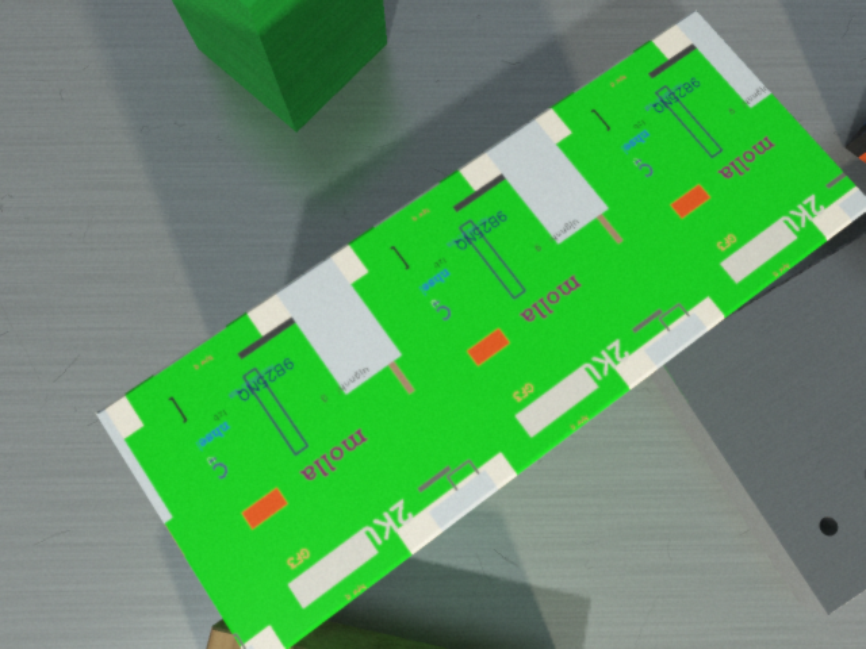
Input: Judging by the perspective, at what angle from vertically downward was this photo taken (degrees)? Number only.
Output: 12
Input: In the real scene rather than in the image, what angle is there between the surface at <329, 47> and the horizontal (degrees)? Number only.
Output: 90
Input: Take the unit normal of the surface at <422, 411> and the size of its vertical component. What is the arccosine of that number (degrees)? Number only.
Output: 0
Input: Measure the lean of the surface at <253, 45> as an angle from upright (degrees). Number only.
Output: 0
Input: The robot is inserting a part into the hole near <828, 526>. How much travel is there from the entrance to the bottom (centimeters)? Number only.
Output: 1
